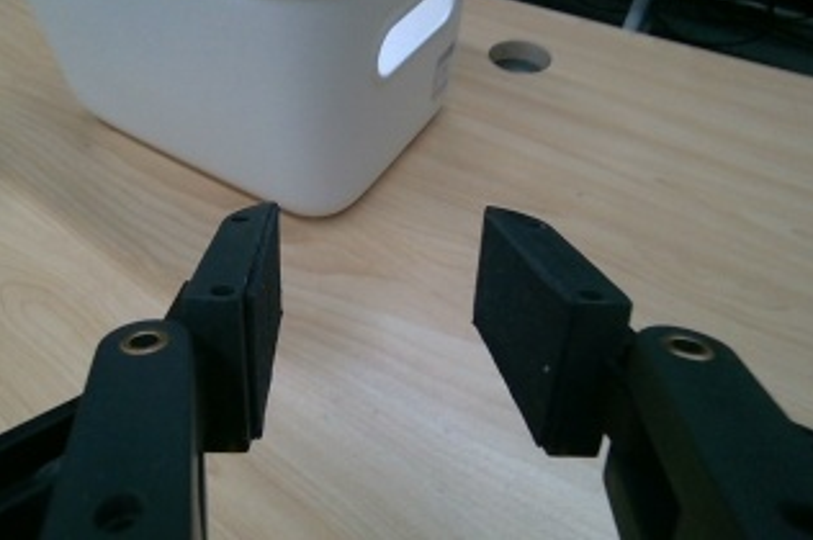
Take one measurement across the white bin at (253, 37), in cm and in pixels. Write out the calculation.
Actual size: about 25.0 cm
Edges: (63, 69), (446, 69)
Apparent size = 446 - 63 = 383 px
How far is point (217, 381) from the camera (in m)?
0.077
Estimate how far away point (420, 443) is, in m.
0.249
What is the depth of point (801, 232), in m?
0.319
